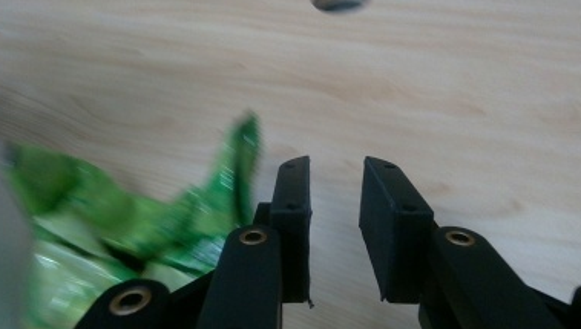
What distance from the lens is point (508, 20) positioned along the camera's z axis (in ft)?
0.762

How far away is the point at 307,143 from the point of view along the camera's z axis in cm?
19.8

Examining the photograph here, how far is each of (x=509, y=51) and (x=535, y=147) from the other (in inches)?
3.16

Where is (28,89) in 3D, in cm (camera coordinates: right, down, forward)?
(-21.2, -6.1, 27.7)

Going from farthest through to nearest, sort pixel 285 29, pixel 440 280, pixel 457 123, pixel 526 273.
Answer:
pixel 285 29, pixel 457 123, pixel 526 273, pixel 440 280

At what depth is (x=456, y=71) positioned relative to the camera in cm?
21.2

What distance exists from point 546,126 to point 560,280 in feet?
0.285

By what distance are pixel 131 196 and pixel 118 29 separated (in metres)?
0.198

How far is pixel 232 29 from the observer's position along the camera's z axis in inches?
11.02

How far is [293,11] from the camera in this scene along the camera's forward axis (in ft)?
0.924

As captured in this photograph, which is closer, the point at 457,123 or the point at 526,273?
the point at 526,273

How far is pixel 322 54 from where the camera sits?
9.58 inches

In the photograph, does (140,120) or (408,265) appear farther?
(140,120)

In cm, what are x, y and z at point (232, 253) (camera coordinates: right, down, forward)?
(-1.2, 1.8, 6.8)

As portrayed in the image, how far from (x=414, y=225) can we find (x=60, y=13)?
0.412 metres

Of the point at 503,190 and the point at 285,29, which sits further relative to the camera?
the point at 285,29

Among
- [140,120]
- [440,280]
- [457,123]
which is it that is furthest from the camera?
[140,120]

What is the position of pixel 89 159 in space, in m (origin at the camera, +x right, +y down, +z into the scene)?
(-0.129, -0.003, 0.219)

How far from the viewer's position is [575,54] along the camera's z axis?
20.4 cm

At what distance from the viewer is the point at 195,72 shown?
0.254 metres

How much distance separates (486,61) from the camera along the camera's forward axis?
212mm

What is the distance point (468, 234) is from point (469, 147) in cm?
12.4

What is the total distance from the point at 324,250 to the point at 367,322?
0.037 m
